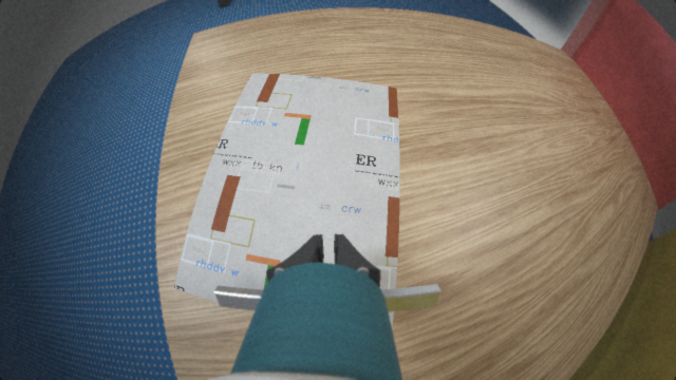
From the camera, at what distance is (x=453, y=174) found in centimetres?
25.7

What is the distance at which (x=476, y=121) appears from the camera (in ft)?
0.980

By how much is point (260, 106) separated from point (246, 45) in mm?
166

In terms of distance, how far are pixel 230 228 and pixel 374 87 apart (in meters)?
0.254

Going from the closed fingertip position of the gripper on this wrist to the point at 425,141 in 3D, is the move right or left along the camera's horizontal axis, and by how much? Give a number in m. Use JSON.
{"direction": "right", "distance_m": 0.111}

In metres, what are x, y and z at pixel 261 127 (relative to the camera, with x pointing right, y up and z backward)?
(-0.090, 0.074, -0.266)

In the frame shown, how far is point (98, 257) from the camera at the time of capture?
876 mm

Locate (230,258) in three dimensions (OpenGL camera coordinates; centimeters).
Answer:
(-10.0, -6.3, -20.3)

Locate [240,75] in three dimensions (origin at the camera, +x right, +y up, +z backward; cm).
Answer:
(-14.4, 16.9, -30.7)

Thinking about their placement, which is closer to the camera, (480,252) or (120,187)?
(480,252)

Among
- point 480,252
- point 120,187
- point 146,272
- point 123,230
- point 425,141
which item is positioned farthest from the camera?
point 120,187

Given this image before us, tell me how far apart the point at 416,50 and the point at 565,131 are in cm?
35.8

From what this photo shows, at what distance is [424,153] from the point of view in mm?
266

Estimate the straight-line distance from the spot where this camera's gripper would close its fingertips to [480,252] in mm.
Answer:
173

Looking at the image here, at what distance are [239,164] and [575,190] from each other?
51.3cm

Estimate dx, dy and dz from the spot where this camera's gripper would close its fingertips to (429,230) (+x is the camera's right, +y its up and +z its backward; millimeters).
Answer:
(97, -5, -74)

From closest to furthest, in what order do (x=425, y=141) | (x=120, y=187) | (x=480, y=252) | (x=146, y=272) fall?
(x=480, y=252) → (x=425, y=141) → (x=146, y=272) → (x=120, y=187)

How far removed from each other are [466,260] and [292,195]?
190mm

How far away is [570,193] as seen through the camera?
263mm

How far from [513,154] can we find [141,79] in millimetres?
2552

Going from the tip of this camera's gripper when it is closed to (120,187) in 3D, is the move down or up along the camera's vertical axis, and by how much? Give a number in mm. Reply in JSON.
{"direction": "up", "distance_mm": 53}

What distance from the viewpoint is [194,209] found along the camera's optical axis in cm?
21.9

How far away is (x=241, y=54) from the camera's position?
331 millimetres

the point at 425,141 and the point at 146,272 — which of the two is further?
the point at 146,272

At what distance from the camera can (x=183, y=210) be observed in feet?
0.713

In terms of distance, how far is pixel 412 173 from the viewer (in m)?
0.253
